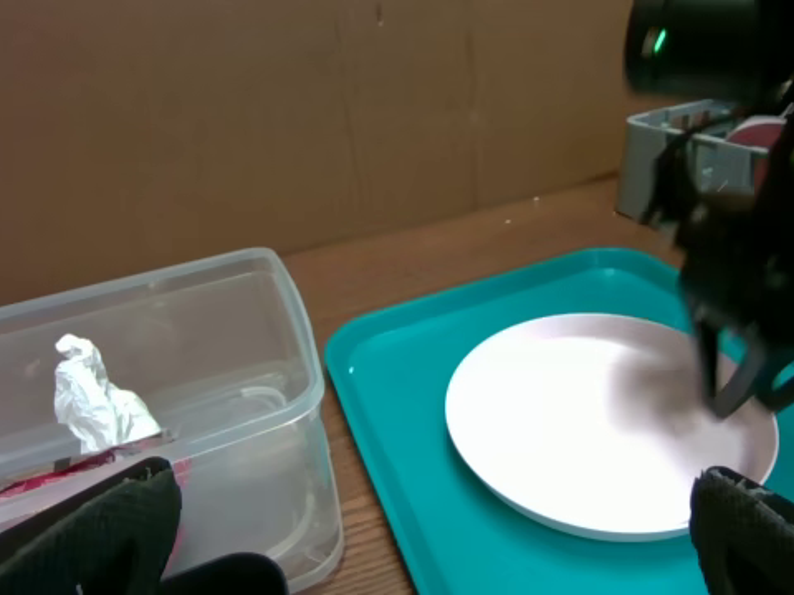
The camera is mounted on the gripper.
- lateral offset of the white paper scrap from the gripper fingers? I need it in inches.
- The arm's lateral step to align the jaws with the white paper scrap is 6.9 inches left.
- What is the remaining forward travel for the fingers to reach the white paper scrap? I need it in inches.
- Only counting the approach direction, the white paper scrap is forward of the fingertip plane by 6.1 inches.
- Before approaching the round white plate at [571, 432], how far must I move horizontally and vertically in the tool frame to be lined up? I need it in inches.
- The sideways and vertical offset from the gripper's axis to the round white plate at [571, 432] is 3.2 inches right and 5.6 inches down.
